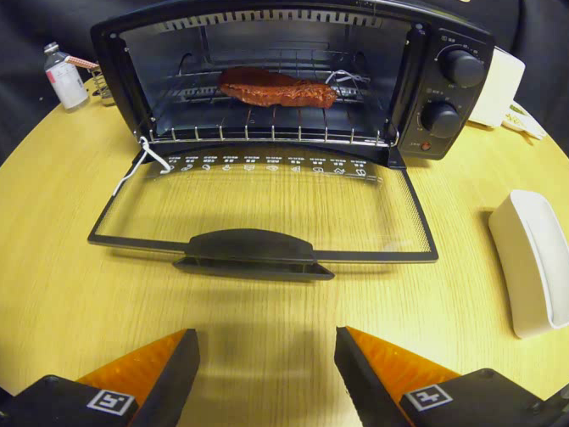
* **estimated depth of the small bottle near (63, 79):** 33.6 cm.
* **the round wooden table near (35, 279) depth estimate:** 21.6 cm.
* **the dark handle near (253, 250) measured length:** 9.0 cm.
